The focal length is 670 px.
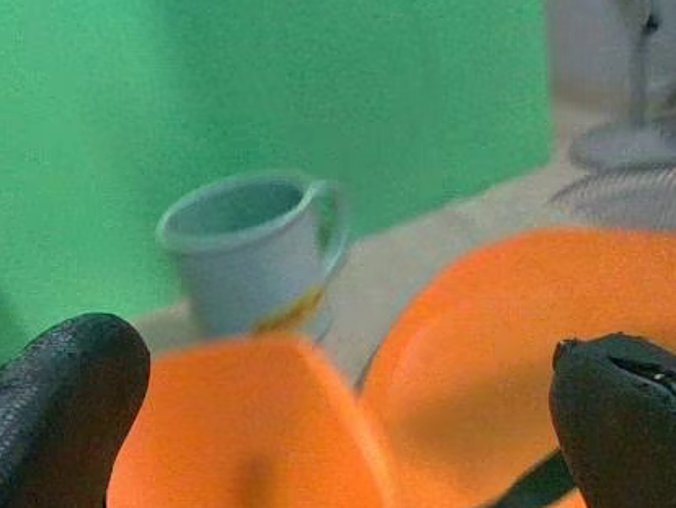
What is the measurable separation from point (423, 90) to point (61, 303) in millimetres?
265

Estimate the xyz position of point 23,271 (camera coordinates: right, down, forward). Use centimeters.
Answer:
(-19.1, 1.1, 39.3)

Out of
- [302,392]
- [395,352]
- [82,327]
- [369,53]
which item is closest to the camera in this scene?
[82,327]

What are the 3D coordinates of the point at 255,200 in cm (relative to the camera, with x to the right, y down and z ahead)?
(-4.7, -3.0, 37.7)

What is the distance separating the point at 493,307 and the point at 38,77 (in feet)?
0.90

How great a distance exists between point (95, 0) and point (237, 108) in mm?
95

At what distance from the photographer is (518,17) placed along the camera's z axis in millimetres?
440

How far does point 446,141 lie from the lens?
454 millimetres

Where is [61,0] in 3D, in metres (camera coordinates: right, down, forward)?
(-0.145, -0.132, 0.350)

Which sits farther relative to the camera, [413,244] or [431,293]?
[413,244]

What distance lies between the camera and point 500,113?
1.511 ft

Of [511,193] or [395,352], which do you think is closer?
[395,352]

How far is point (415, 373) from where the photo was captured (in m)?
0.32

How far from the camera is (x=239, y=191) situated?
379mm

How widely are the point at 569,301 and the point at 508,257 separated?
4.1cm

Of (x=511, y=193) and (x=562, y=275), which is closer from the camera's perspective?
(x=562, y=275)

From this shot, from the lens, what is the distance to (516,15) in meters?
0.44

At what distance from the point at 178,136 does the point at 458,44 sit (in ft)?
0.60

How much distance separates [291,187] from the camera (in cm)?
36.5

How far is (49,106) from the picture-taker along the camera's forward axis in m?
0.37

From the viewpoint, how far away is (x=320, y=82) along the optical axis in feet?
1.35

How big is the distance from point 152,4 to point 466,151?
0.22 metres

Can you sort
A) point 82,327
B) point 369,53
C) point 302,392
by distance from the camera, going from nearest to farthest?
point 82,327, point 302,392, point 369,53
